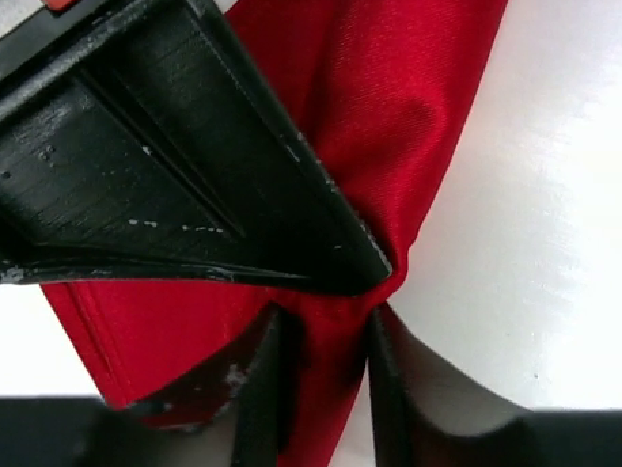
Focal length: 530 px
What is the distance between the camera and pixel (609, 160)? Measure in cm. 12.8cm
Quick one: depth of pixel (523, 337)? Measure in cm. 13.8cm
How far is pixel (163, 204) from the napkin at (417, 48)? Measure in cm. 6.9cm
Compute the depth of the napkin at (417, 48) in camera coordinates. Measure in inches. 5.0in
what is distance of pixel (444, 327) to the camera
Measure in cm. 14.6cm
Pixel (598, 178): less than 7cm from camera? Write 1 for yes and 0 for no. 0
